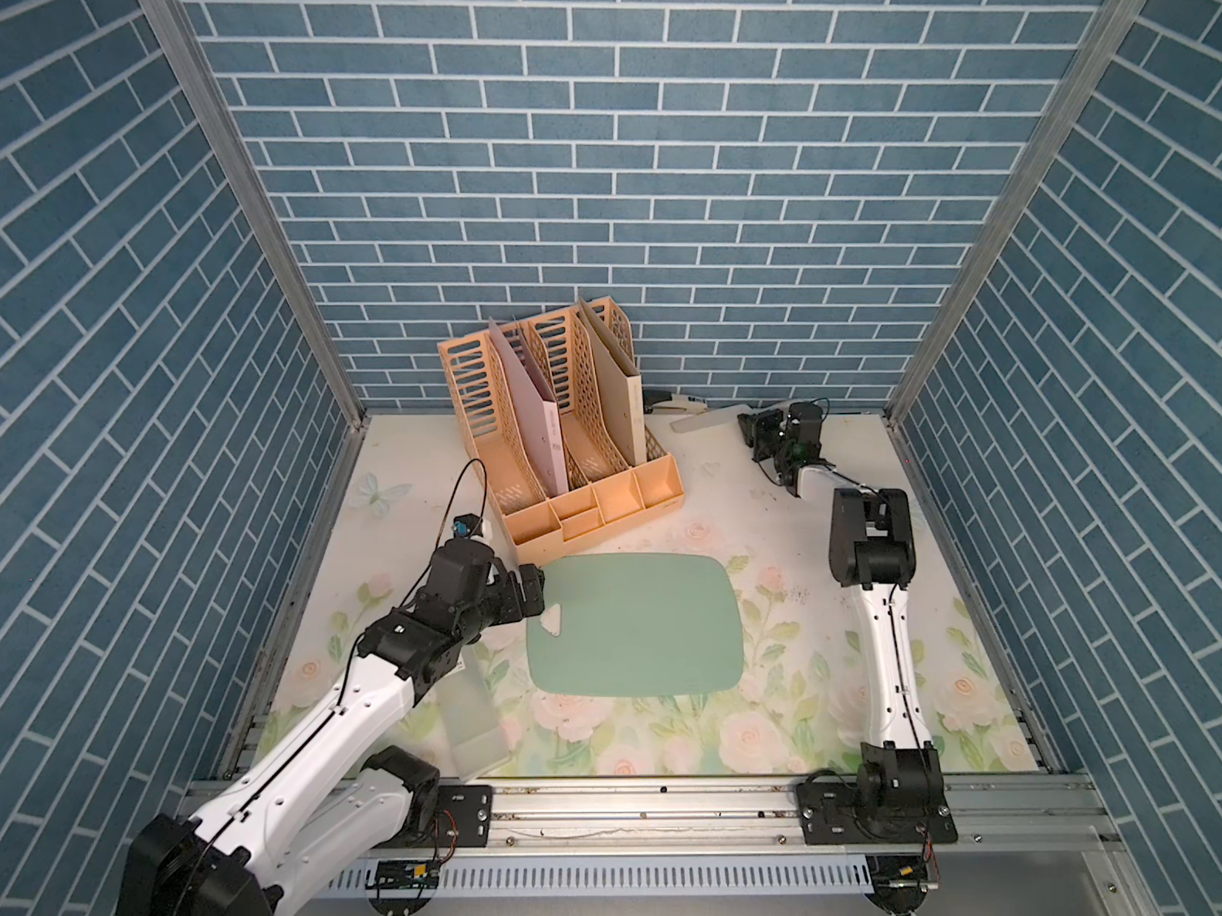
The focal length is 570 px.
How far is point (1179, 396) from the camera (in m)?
0.66
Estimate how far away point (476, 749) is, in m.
0.80
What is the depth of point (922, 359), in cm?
114.4
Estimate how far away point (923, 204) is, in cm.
92.8
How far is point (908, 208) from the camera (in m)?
0.93
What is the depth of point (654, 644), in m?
0.91
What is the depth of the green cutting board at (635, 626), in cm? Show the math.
True size ≈ 24.8 cm
Endpoints: (635, 553), (635, 699)
Apparent size = 699 - 553 = 146 px
Distance = focal length × true size / apparent size = 570 × 24.8 / 146 = 96.8 cm
